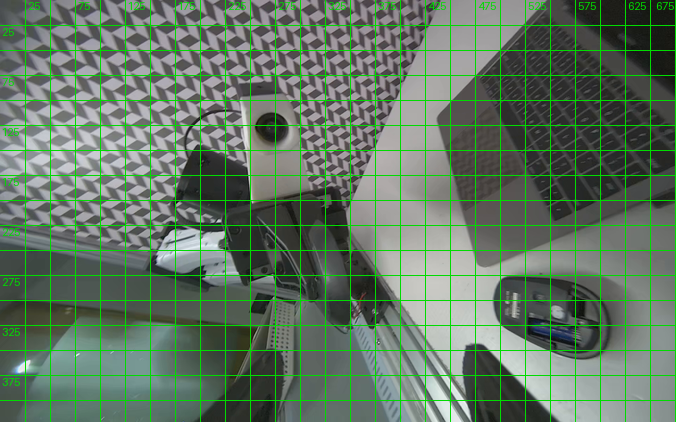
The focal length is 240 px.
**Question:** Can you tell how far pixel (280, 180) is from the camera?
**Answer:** 195 millimetres.

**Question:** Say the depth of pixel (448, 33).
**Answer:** 495 millimetres.

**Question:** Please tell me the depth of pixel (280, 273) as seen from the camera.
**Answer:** 170 millimetres.

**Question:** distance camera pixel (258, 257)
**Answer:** 199 millimetres.

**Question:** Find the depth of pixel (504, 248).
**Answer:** 268 millimetres.

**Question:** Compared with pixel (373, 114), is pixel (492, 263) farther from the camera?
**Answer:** No.

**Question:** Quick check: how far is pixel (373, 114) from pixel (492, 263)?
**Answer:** 513 millimetres.

